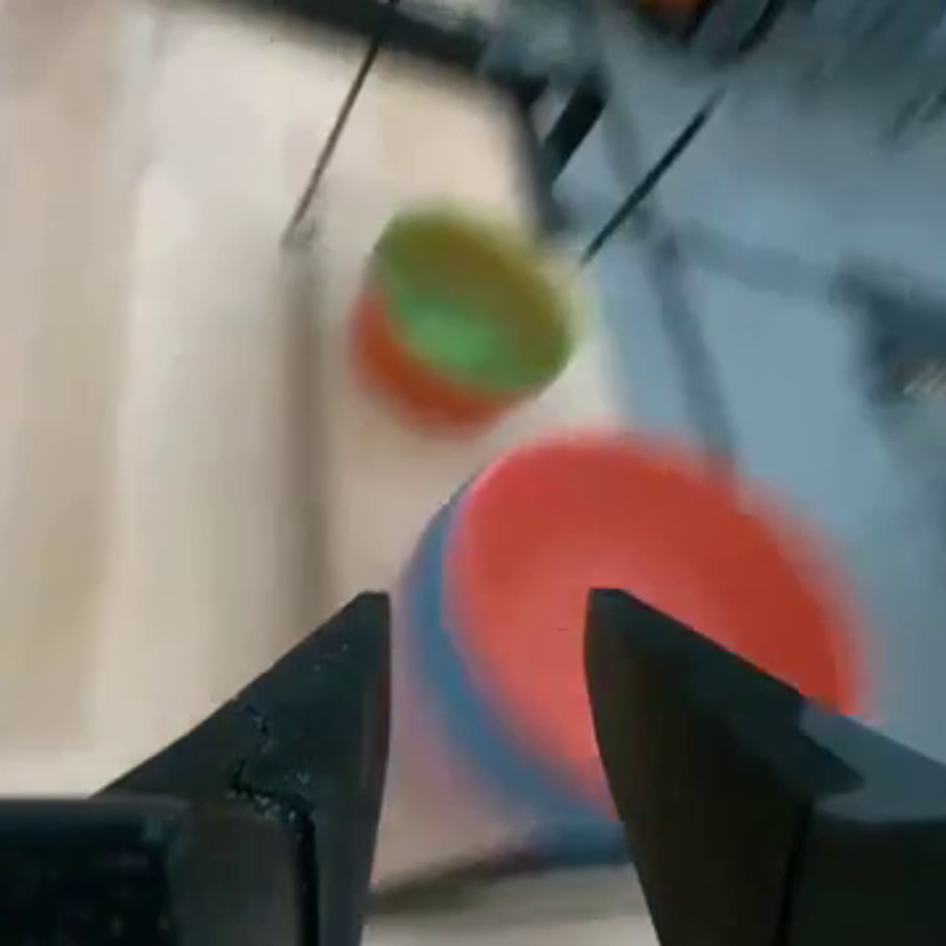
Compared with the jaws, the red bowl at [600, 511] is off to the right.
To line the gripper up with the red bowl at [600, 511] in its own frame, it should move 6.9 centimetres right and 7.8 centimetres down.
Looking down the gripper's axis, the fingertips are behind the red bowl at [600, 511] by 22.4 centimetres.
